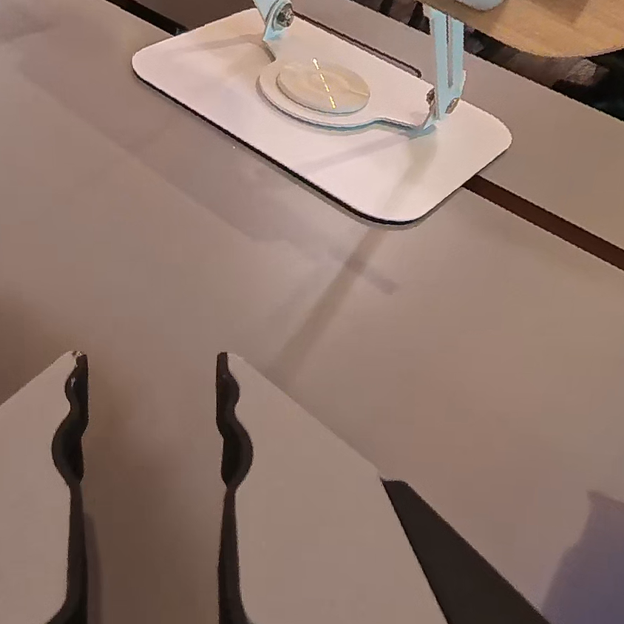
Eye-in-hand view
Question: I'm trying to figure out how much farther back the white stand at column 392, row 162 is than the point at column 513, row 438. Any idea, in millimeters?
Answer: Approx. 128 millimeters

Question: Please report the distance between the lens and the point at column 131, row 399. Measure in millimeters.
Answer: Approx. 236 millimeters

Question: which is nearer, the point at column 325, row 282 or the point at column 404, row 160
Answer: The point at column 325, row 282

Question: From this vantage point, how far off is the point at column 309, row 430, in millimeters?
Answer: Approx. 107 millimeters

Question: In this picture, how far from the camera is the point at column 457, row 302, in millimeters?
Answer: Approx. 340 millimeters

